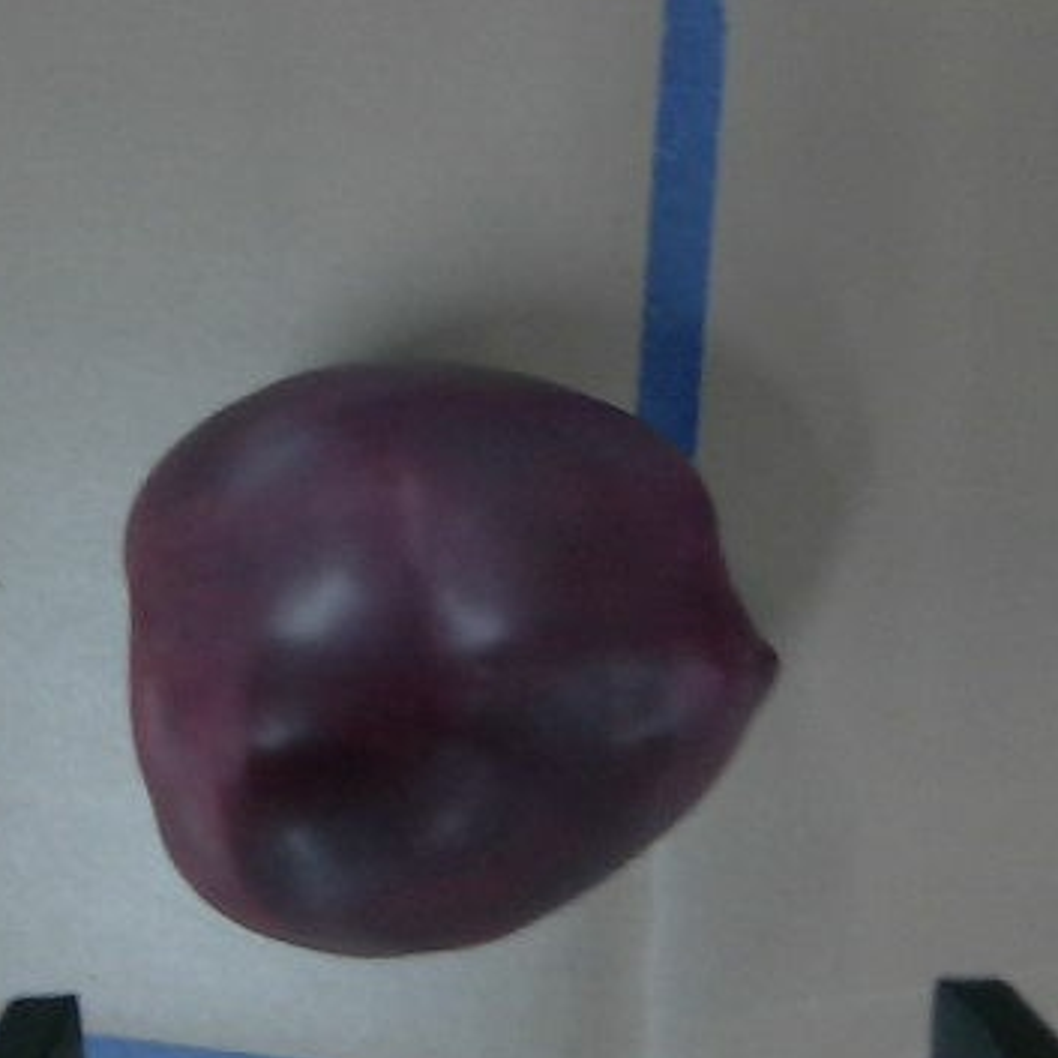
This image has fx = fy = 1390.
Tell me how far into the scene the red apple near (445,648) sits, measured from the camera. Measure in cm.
~16.7cm
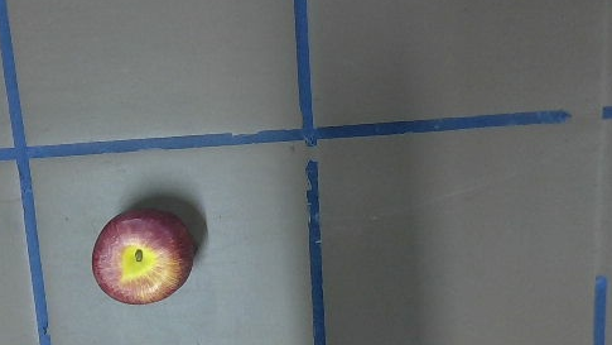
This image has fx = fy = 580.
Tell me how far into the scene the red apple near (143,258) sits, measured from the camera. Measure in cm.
~44.0cm
